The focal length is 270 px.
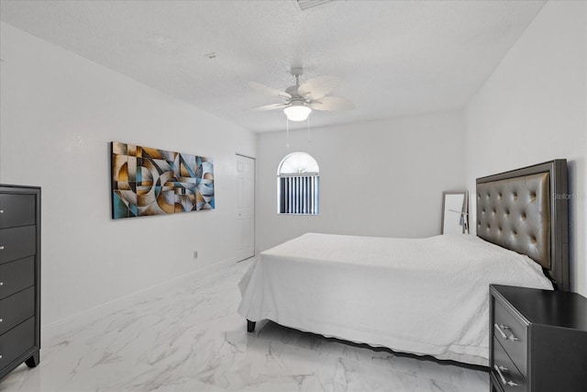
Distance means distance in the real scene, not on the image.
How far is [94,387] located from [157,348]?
0.48 m

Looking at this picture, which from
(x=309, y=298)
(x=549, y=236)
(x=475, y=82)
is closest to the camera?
(x=549, y=236)

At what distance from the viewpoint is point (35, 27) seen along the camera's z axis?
6.81 feet

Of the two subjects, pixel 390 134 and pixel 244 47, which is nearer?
pixel 244 47

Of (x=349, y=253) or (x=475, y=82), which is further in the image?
(x=475, y=82)

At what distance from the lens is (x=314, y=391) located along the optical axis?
66.6 inches

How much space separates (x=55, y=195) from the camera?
233 centimetres

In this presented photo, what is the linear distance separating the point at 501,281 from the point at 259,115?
364 centimetres

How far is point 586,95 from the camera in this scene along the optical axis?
1387 mm

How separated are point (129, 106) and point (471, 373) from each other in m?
3.88

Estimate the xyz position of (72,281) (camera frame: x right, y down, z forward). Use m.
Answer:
(-1.98, 0.77, 2.45)

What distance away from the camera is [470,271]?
1807 millimetres

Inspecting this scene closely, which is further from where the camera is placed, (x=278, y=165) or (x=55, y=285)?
(x=278, y=165)

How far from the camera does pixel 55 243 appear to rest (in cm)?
233

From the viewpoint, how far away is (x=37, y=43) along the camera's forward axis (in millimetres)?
2209

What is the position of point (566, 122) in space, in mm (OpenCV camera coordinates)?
(1569, -422, 1568)

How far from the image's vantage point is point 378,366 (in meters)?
1.94

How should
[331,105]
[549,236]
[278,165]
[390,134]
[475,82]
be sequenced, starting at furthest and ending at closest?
[278,165], [390,134], [475,82], [331,105], [549,236]

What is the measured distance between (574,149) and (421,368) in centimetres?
166

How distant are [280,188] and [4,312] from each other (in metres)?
4.17

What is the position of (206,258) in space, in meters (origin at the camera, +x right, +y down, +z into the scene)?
(-1.31, 0.95, 4.14)

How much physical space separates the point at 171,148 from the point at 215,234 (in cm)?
150

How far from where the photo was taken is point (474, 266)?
1829 mm
